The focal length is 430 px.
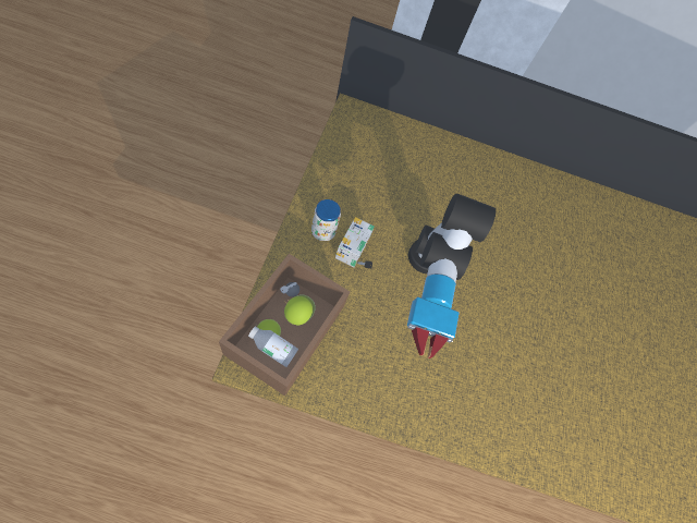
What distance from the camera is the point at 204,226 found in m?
2.127

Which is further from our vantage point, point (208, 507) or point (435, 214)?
point (208, 507)

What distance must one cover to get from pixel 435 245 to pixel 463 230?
73 millimetres

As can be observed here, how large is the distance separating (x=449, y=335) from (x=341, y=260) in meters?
0.496

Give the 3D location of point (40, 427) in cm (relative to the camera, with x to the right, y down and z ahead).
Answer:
(-115.5, 62.3, 163.0)

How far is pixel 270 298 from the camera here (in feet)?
4.054

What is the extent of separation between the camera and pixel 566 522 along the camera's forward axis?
1.793 metres

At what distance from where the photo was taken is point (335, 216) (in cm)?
127.0

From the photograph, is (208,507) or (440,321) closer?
(440,321)

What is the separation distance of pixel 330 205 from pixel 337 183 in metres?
0.224

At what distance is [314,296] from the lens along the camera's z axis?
1.278 m

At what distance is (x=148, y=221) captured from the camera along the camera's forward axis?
2087 millimetres

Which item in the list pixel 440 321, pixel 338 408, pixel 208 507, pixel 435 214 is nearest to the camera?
pixel 440 321

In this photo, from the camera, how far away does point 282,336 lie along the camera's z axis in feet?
3.965

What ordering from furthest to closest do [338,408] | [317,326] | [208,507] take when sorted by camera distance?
[208,507], [317,326], [338,408]

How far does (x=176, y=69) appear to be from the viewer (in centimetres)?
256.3

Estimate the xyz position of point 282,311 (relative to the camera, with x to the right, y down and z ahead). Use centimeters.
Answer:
(-18.8, 14.2, 124.2)

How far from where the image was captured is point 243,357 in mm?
1049

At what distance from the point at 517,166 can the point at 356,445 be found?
128.7 centimetres

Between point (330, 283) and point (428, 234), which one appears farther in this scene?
point (428, 234)

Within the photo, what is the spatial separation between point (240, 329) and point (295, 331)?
16.6 centimetres

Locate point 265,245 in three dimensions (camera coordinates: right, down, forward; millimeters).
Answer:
(-410, -78, 2135)

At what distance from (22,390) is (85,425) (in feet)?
0.935
